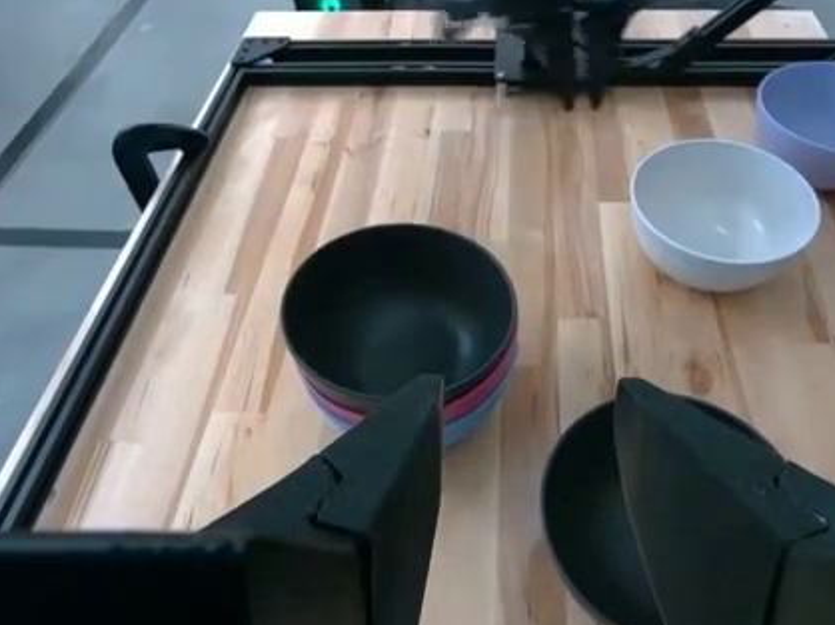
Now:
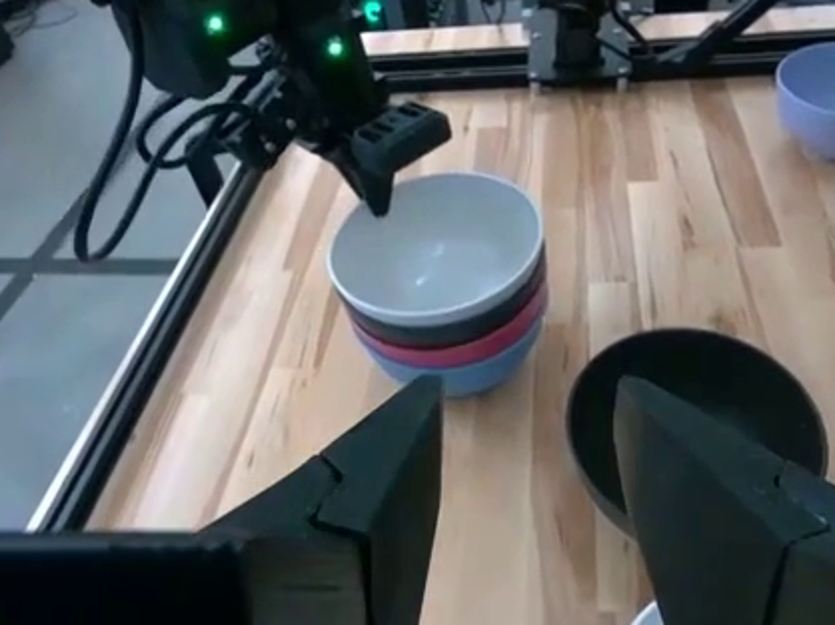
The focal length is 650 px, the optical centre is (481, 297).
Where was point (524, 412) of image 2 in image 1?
[491, 472]
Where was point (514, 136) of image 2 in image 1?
[479, 142]
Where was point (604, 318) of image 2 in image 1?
[574, 361]
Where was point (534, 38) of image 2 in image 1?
[501, 32]
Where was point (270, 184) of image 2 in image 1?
[211, 188]
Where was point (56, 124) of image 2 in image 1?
out of view
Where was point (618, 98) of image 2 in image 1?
[588, 104]
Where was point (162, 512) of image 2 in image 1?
hidden
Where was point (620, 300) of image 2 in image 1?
[591, 340]
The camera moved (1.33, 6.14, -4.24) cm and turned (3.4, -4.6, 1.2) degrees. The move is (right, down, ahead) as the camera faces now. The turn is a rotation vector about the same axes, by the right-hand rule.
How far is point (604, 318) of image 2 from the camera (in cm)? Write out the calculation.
Same point in image 1: (574, 361)
Lens distortion: small
With the camera's turn undone = (574, 361) rotated by (-3.4, 4.6, -1.2) degrees = (631, 399)
Shift in y = 399 − 318 = 81 px
Pixels from centre = 399 − 297 = 102 px
Depth = (focal length × move down − pixels from centre × move ahead) ÷ shift = (650 × 6.14 − 102 × (-4.24)) ÷ 81 = (3991 − (-432.48)) ÷ 81 = 4423.48 ÷ 81 = 54.6 cm
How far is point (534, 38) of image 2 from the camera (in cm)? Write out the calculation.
Same point in image 1: (501, 32)
Lens distortion: small
With the camera's turn undone = (501, 32) rotated by (-3.4, 4.6, -1.2) degrees = (547, 74)
Shift in y = 74 − 38 = 36 px
Pixels from centre = 74 − 297 = -223 px
Depth = (focal length × move down − pixels from centre × move ahead) ÷ shift = (650 × 6.14 − (-223) × (-4.24)) ÷ 36 = (3991 − 945.52) ÷ 36 = 3045.48 ÷ 36 = 84.6 cm
